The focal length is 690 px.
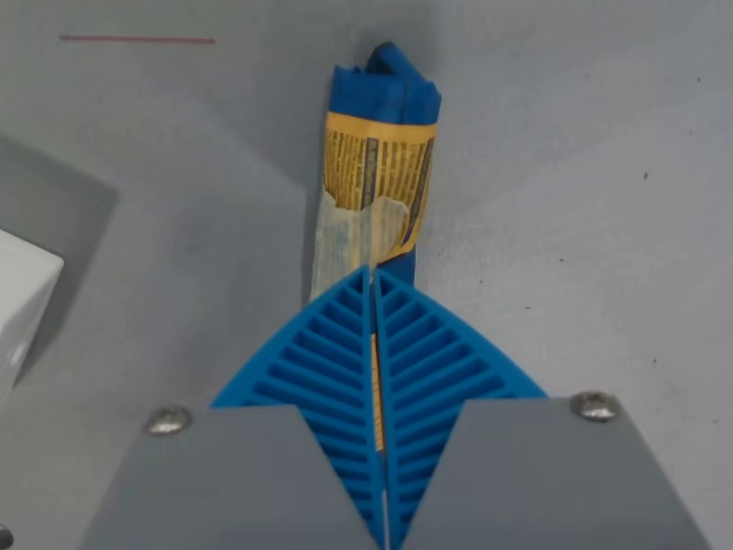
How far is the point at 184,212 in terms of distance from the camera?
0.233m

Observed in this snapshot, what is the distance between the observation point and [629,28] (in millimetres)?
208

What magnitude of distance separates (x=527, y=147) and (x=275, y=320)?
10.7 cm

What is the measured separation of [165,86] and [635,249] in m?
0.164

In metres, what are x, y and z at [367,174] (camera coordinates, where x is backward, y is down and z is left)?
(-0.192, -0.030, 0.001)

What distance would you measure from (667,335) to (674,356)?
0.41 inches

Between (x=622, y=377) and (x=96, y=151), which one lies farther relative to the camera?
(x=622, y=377)

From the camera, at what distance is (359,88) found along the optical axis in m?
0.188

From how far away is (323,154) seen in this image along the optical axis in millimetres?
224

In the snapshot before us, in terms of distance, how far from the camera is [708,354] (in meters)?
0.261

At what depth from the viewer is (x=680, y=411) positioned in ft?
0.895

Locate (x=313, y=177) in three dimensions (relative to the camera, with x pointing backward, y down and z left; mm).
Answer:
(-227, -35, 19)

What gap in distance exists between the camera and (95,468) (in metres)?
0.282

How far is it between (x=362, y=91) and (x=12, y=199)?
0.126 metres

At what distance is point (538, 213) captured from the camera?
0.234 metres

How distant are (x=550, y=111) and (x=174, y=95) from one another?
117 millimetres

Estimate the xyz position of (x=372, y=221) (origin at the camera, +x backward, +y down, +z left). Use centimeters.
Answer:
(-19.9, -1.7, -0.1)

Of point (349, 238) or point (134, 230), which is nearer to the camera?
point (349, 238)

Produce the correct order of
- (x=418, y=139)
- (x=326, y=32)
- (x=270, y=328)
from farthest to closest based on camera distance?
(x=270, y=328) > (x=326, y=32) > (x=418, y=139)

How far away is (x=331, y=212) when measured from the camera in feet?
0.666

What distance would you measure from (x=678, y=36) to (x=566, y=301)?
0.093 metres

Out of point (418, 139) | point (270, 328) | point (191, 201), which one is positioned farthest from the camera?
point (270, 328)

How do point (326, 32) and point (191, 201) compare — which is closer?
point (326, 32)
